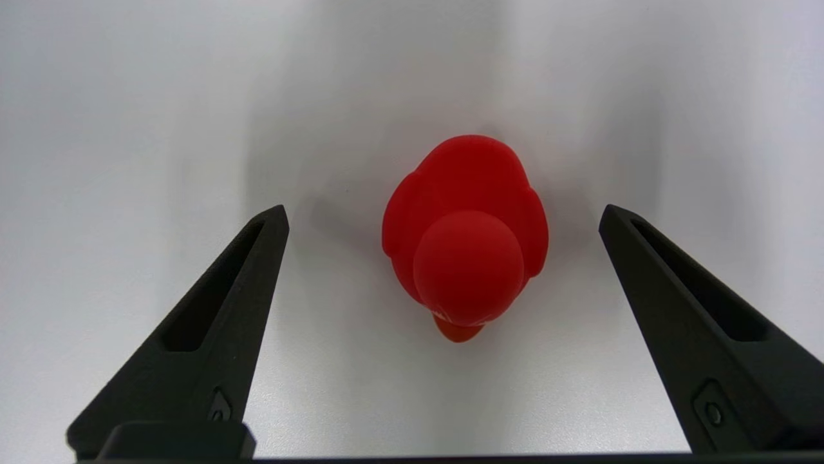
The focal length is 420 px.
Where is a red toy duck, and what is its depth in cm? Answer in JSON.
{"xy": [465, 220], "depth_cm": 10.2}
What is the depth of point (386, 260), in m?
0.14
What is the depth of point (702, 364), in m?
0.08
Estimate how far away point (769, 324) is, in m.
0.08
